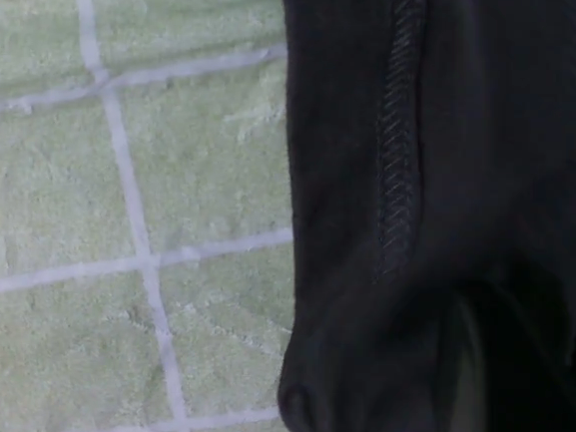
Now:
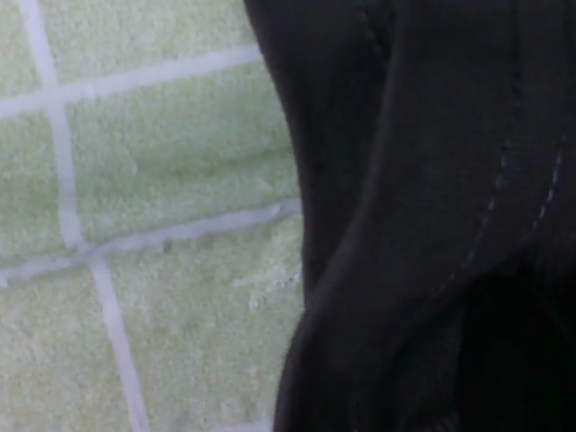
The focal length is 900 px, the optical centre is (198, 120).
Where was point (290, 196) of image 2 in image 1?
[278, 34]
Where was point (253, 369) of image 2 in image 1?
[234, 193]
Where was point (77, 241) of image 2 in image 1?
[95, 65]
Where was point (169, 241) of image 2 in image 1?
[171, 78]
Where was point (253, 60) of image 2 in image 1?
out of view
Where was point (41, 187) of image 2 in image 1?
[64, 23]
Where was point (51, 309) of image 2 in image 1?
[66, 135]
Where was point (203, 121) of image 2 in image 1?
out of view
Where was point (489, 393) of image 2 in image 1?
on the gripper
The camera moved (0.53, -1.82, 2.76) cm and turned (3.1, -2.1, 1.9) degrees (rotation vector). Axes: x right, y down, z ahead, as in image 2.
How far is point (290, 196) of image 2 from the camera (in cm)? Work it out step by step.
In image 1: (278, 34)
Lens distortion: small
Corrected for the turn = (278, 34) rotated by (-3.1, 2.1, -1.9) degrees = (309, 80)
Parallax in y = 80 − 196 = -116 px
Pixels from centre = 80 − 120 = -40 px
Depth = (focal length × move down − pixels from centre × move ahead) / parallax = (900 × (-1.82) − (-40) × 2.76) / (-116) = (-1638 − (-110.4)) / (-116) = -1527.6 / (-116) = 13.2 cm
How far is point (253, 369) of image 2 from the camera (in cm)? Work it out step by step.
In image 1: (234, 193)
Lens distortion: small
Corrected for the turn = (234, 193) rotated by (-3.1, 2.1, -1.9) degrees = (271, 241)
Parallax in y = 241 − 369 = -128 px
Pixels from centre = 241 − 120 = 121 px
Depth = (focal length × move down − pixels from centre × move ahead) / parallax = (900 × (-1.82) − 121 × 2.76) / (-128) = (-1638 − 333.96) / (-128) = -1971.96 / (-128) = 15.4 cm
